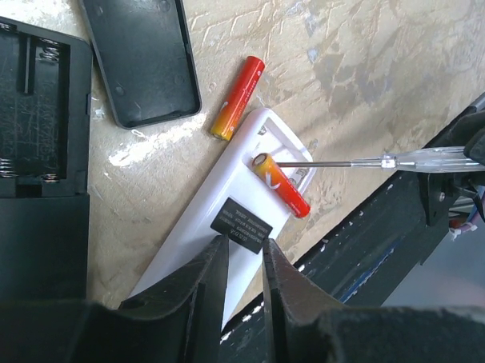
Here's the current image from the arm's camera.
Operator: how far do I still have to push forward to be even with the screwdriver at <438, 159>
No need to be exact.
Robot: approx. 0.03 m
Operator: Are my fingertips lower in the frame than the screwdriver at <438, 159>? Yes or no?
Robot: yes
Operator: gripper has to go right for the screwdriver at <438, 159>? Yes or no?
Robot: yes
